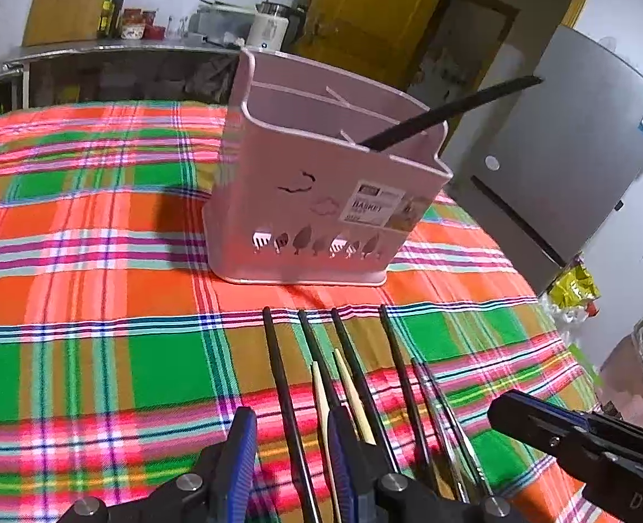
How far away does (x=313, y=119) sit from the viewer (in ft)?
0.700

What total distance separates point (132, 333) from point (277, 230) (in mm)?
107

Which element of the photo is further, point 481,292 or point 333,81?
point 481,292

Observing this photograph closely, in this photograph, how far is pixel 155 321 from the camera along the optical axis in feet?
0.580

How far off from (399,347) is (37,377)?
0.230m

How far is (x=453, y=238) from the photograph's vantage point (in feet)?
1.339

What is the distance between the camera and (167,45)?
0.964 m

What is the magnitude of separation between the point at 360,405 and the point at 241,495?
4.88 inches

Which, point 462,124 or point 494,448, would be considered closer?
point 494,448

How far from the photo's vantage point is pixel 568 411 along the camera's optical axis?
12.9 cm

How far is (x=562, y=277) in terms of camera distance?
1169mm

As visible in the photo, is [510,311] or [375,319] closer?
[375,319]

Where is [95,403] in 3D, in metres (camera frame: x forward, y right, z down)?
(0.129, -0.110, 0.064)

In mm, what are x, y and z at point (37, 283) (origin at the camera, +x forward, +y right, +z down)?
(158, -172, 4)

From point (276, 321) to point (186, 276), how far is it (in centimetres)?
6.5

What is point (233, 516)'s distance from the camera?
2.43 inches

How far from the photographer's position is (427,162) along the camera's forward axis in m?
0.250

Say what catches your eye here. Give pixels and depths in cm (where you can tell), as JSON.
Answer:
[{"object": "plaid tablecloth", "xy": [47, 272], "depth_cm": 16.6}, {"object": "grey fridge", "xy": [578, 160]}, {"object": "pink divided utensil basket", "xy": [327, 205], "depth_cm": 21.3}]
